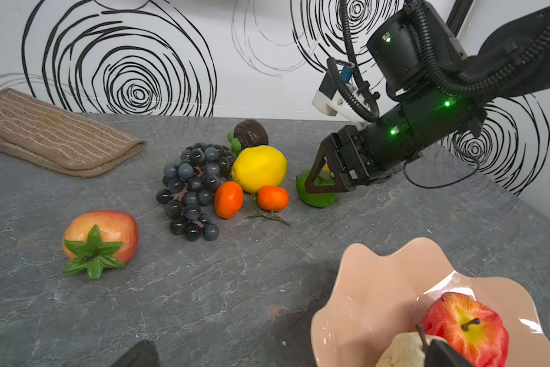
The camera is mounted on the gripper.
Question: Using clock directions with 12 straight ahead, is the red apple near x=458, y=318 nearer 9 o'clock or 3 o'clock for someone behind the camera facing the same way?
Answer: 3 o'clock

Question: Would the red apple appear on the right or left if this photo were shown unmirrored?
Answer: right

